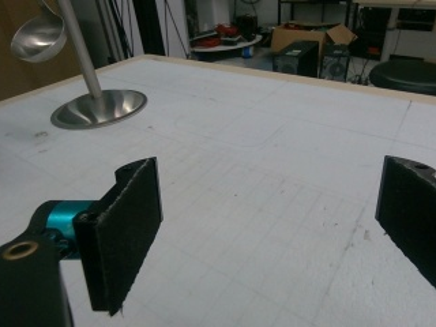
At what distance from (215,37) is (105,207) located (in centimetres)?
335.1

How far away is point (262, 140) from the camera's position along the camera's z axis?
0.362m

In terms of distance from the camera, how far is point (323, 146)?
33.8 cm

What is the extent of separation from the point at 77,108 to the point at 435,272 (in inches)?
20.26

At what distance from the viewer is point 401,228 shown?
0.087 m

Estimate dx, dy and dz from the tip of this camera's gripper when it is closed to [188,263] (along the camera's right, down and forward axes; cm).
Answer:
(-3.8, 6.9, 11.3)

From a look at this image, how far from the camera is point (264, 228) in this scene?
24.6 cm

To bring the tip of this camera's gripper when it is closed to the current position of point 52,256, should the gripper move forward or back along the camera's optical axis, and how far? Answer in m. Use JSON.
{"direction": "back", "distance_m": 0.054}

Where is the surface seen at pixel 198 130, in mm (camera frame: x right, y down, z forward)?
(-26, -45, 400)

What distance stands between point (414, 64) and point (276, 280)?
128.7 centimetres

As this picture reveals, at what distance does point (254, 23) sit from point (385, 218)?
3701mm

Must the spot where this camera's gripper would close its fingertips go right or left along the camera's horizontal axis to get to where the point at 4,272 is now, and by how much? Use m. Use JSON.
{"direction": "left", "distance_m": 0.054}

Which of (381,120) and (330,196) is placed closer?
(330,196)

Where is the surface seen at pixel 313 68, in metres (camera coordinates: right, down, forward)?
(0.615, -0.606, 1.854)

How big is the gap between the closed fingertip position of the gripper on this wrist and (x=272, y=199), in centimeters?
16.8

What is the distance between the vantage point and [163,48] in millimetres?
1516

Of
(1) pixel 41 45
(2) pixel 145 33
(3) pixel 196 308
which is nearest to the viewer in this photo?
(3) pixel 196 308

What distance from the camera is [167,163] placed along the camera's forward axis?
34.2 centimetres

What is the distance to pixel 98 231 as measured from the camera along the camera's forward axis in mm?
66

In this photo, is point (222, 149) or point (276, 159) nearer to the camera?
point (276, 159)

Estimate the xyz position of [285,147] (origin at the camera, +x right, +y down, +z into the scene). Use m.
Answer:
(0.079, -0.018, 0.344)

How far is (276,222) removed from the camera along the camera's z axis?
249 mm

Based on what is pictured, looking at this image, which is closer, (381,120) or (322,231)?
(322,231)

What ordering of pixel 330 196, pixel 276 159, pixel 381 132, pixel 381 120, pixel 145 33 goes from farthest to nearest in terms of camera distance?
pixel 145 33
pixel 381 120
pixel 381 132
pixel 276 159
pixel 330 196

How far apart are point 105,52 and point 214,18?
4.598ft

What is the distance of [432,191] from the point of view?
7.3 cm

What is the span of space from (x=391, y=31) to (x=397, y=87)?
2.998 ft
